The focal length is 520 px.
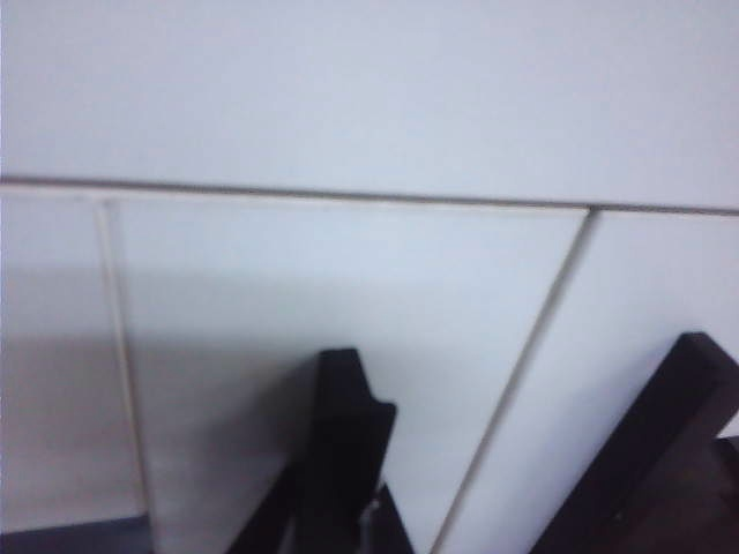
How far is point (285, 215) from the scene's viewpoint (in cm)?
6.5

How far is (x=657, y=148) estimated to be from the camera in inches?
2.91

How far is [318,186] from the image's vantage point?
64 millimetres

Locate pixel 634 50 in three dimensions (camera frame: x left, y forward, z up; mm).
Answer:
(-31, 65, 28)

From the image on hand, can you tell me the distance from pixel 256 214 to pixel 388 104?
21 millimetres

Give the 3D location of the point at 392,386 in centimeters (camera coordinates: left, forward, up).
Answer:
(-0.2, 8.8, -1.8)

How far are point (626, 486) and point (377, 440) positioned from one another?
6.7 centimetres

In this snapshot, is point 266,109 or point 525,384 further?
point 525,384

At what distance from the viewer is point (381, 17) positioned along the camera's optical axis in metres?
0.055

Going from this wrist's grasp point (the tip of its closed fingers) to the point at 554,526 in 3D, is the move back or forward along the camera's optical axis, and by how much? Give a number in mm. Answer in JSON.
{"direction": "forward", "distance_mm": 32}

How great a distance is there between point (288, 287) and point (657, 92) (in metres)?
0.055

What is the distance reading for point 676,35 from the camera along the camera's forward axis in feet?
0.213

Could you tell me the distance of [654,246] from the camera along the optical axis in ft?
0.277

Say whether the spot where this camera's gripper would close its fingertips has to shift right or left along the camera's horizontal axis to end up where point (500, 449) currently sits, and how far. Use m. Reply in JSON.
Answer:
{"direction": "right", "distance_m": 0.034}

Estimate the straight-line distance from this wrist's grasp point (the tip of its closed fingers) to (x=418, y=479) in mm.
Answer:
20

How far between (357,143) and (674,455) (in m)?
0.087

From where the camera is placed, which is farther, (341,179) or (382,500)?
(382,500)

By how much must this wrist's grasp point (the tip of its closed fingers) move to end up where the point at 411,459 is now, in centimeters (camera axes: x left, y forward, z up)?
(-1.5, 0.6, 0.3)

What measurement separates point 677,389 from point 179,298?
89mm

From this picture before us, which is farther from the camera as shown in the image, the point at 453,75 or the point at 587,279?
the point at 587,279

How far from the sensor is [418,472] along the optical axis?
0.340ft

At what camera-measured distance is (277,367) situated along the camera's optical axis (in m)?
0.079

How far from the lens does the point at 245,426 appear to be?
0.083m

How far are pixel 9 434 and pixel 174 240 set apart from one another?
40mm

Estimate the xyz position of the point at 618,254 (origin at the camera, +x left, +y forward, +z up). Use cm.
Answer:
(-3.8, 8.3, 0.4)
